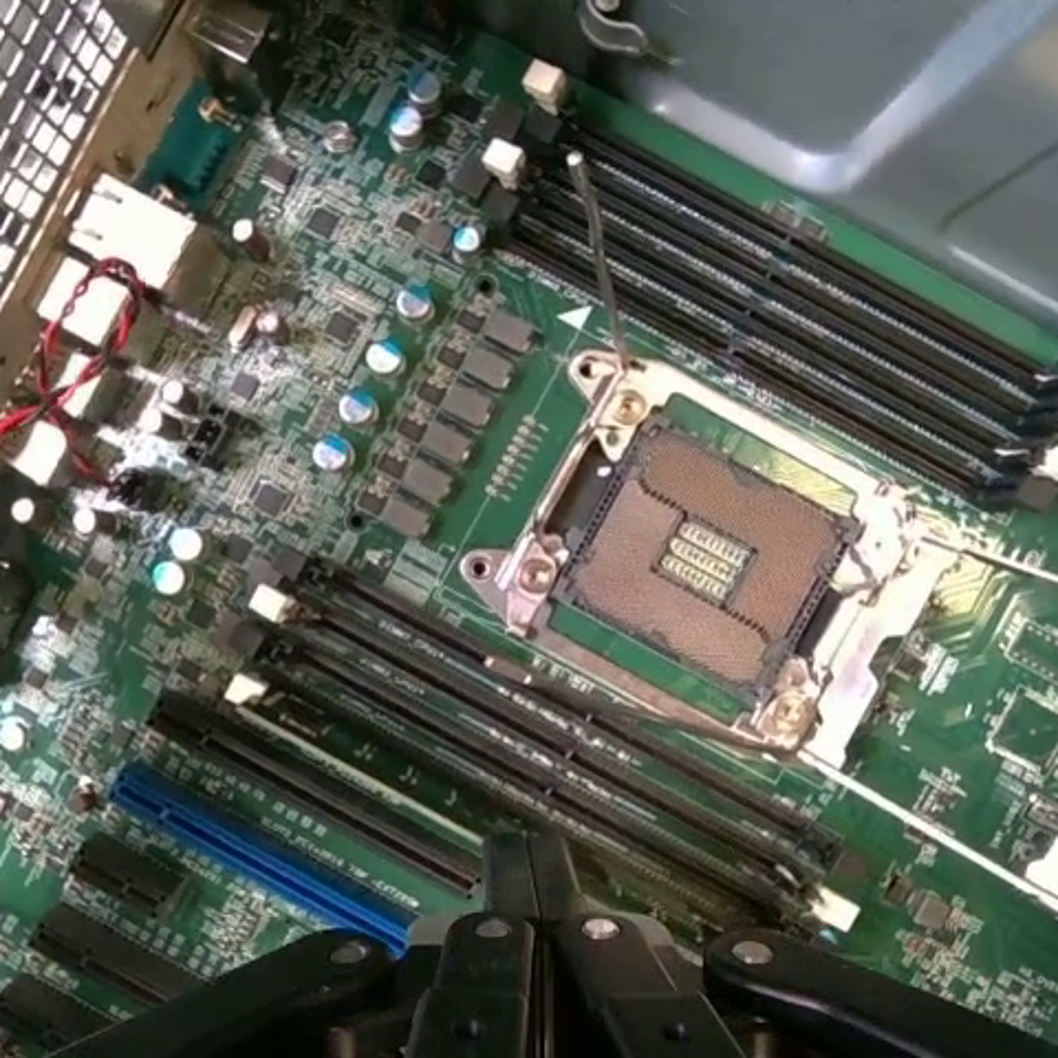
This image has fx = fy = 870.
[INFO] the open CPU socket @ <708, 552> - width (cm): 9
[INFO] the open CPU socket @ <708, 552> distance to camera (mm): 215
